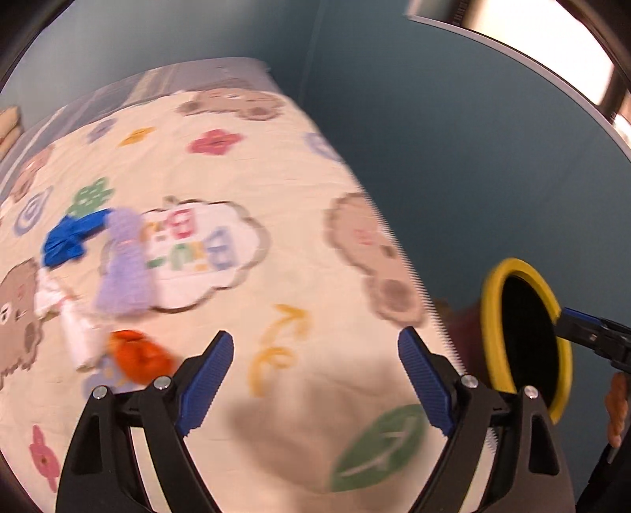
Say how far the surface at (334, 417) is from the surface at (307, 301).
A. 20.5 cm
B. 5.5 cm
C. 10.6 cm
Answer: C
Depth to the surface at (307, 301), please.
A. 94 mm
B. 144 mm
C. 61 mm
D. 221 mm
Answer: D
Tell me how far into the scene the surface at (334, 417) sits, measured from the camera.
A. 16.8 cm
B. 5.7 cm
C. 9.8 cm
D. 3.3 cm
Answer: A
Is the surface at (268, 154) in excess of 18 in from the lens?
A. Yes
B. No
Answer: B
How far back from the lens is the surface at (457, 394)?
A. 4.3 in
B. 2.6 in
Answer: B
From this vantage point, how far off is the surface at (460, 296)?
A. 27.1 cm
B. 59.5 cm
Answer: B
